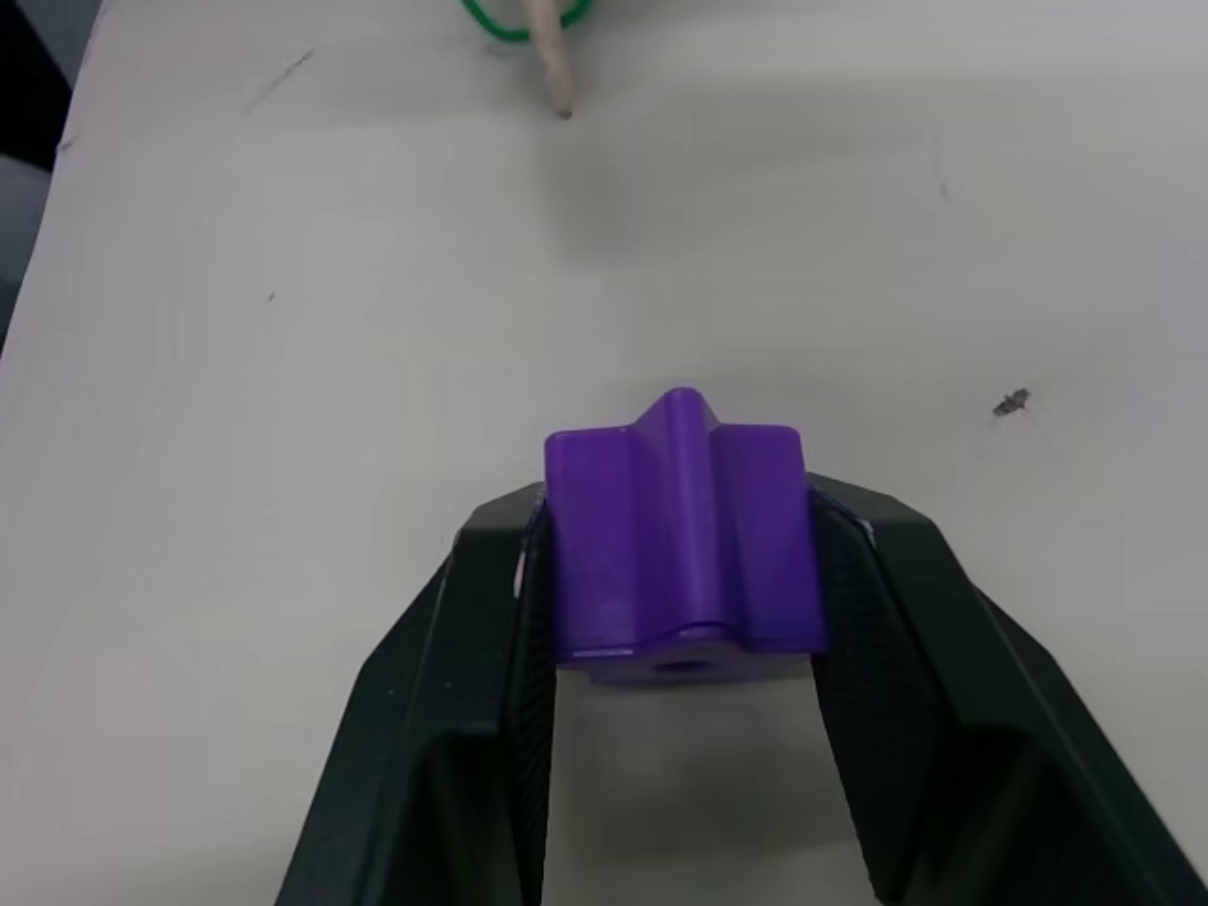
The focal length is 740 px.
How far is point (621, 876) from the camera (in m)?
0.084
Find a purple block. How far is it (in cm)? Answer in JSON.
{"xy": [686, 574], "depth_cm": 7.5}
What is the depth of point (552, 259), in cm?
12.9
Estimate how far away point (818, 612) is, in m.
0.079
